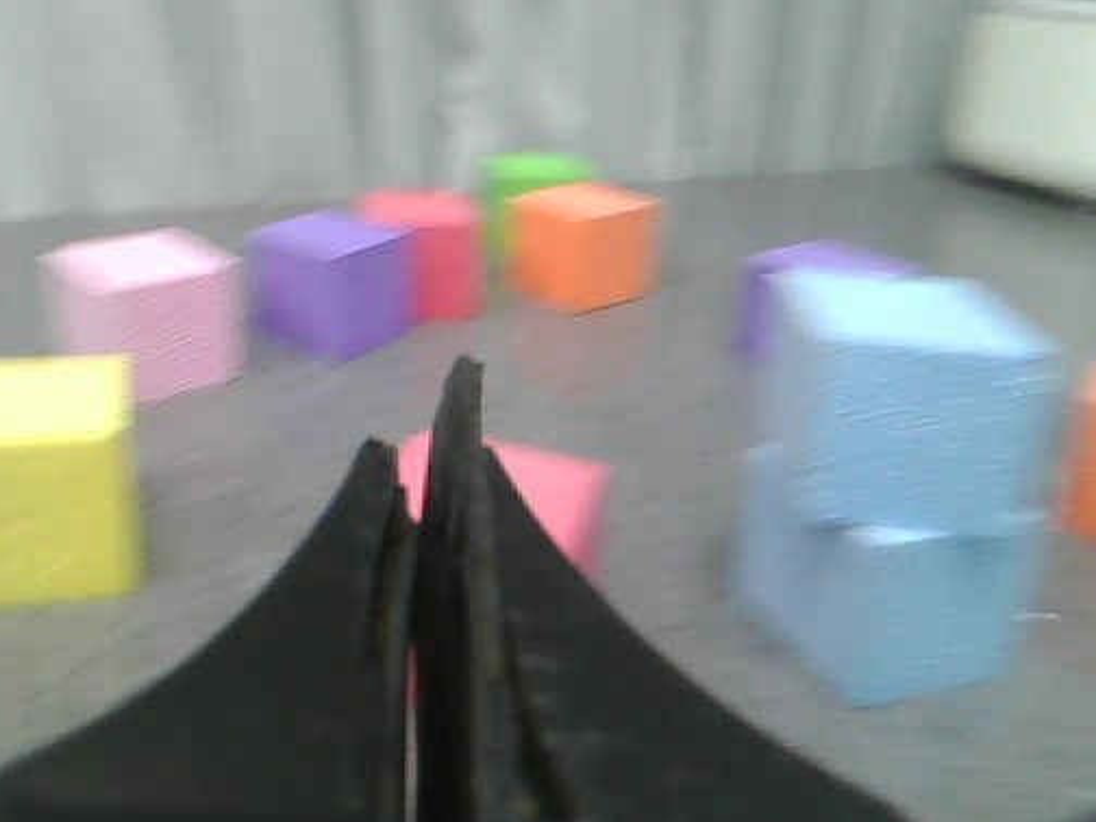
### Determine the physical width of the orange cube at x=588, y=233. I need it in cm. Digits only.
8.8

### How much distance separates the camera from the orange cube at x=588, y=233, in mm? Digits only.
615

